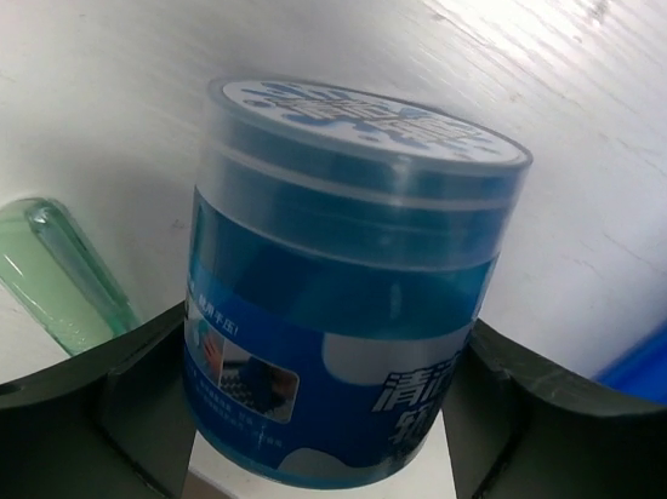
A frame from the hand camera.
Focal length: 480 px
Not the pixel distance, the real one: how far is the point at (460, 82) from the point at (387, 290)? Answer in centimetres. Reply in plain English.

Taking depth into account, the point at (460, 82) and the point at (387, 290) are 6.9 centimetres apart.

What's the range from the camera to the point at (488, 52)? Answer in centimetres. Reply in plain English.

In camera coordinates, the point at (488, 52) has a depth of 11.8 centimetres.

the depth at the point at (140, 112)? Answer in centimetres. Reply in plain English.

Looking through the camera, the point at (140, 112) is about 12.8 centimetres away.

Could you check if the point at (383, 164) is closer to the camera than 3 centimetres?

no

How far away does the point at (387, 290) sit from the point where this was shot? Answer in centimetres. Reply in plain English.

Measured from the camera, the point at (387, 290) is 8.0 centimetres away.

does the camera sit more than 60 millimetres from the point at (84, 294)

yes

